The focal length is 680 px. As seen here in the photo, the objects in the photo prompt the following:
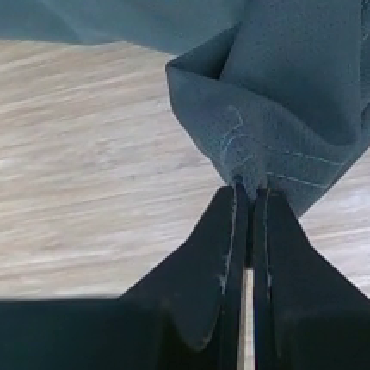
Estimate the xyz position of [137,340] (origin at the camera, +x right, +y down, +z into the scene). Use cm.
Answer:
(-0.2, 0.8, 3.8)

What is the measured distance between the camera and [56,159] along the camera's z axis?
0.272 metres

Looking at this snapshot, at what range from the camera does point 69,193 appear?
0.275 meters

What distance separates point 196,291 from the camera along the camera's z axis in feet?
0.288

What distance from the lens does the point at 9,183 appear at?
0.930 ft

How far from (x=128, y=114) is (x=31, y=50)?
4.5 centimetres

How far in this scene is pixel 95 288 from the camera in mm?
287

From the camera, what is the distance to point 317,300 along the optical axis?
8.4cm

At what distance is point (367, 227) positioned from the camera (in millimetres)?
239

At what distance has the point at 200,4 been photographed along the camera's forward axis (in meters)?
0.242

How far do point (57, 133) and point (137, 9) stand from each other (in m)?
0.058

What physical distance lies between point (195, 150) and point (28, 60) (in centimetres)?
7.3

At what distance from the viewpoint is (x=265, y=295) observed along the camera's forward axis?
8.7cm

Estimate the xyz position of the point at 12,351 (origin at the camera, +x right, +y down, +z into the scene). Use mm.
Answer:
(-8, 8, 35)

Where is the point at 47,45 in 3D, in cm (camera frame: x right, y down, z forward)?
(-5.1, -5.3, 25.7)

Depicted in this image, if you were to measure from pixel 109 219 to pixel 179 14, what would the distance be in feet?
0.280

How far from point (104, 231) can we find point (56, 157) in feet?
0.114
